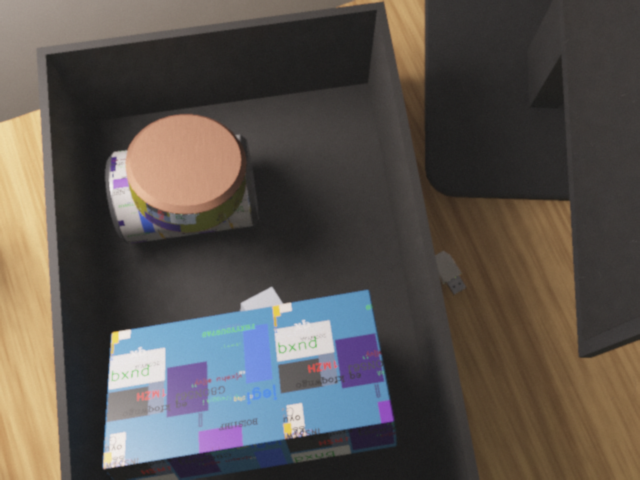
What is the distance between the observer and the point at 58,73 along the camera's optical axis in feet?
1.939

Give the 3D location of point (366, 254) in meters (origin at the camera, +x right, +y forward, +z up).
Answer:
(0.039, 0.642, -0.012)

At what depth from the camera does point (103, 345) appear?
1.988 ft

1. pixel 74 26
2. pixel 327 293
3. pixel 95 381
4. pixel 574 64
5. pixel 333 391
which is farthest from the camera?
pixel 74 26

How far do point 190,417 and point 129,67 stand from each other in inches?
11.12

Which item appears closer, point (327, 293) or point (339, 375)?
point (339, 375)

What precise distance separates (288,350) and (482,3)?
1.281 ft

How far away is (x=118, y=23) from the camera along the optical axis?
902mm

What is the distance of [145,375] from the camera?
19.59 inches

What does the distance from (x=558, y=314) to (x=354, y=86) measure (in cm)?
26.4

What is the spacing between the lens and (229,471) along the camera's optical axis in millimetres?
486

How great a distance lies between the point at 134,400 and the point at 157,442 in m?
0.035

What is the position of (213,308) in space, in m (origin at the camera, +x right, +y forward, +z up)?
(-0.087, 0.630, -0.056)

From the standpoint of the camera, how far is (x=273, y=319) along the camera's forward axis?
1.680 ft

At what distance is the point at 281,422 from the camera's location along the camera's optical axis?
46.5cm

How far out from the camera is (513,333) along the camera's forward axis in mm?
627

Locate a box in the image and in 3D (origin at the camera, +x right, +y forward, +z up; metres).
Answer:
(247,391), at (-0.045, 0.481, -0.095)
